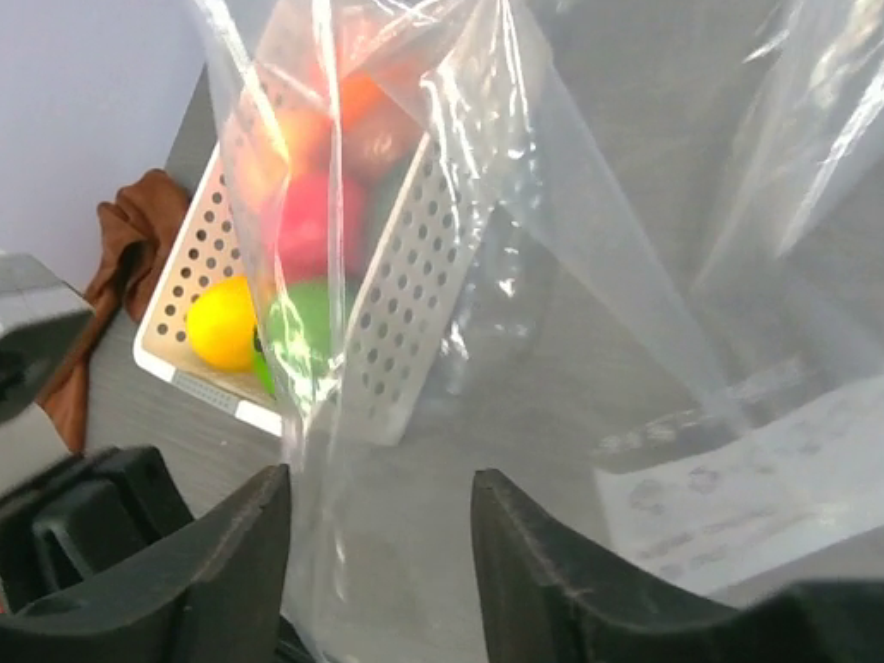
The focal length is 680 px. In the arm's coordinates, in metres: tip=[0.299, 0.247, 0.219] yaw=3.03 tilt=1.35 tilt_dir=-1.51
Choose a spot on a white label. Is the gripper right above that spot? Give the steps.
White label: at (853, 462)
Spot straight below the gripper: (663, 589)
Gap right in the image ≈ 0.083 m
Gap up in the image ≈ 0.040 m
Image right, in the arm's axes = (cos(yaw), sin(yaw)) = (cos(3.03), sin(3.03)) = (-0.994, 0.111)
Image up, in the arm's axes = (-sin(yaw), cos(yaw)) = (-0.111, -0.994)
Move = gap right · image right + gap up · image up = 0.083 · (-0.994, 0.111) + 0.040 · (-0.111, -0.994) = (-0.087, -0.031) m
New position = tip + move = (0.299, 0.247) + (-0.087, -0.031) = (0.212, 0.216) m
Length of the move = √((-0.087)² + (-0.031)²) = 0.092 m
Lined up (within 0.02 m)? 0.092 ≥ 0.02, so no
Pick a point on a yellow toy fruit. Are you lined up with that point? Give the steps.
Yellow toy fruit: at (220, 320)
Spot straight below the gripper: (663, 589)
Gap right in the image ≈ -0.237 m
Gap up in the image ≈ 0.188 m
Image right, in the arm's axes = (cos(yaw), sin(yaw)) = (cos(3.03), sin(3.03)) = (-0.994, 0.111)
Image up, in the arm's axes = (-sin(yaw), cos(yaw)) = (-0.111, -0.994)
Move = gap right · image right + gap up · image up = -0.237 · (-0.994, 0.111) + 0.188 · (-0.111, -0.994) = (0.215, -0.213) m
New position = tip + move = (0.299, 0.247) + (0.215, -0.213) = (0.514, 0.034) m
Length of the move = √(0.215² + (-0.213)²) = 0.303 m
Lined up (within 0.02 m)? 0.303 ≥ 0.02, so no
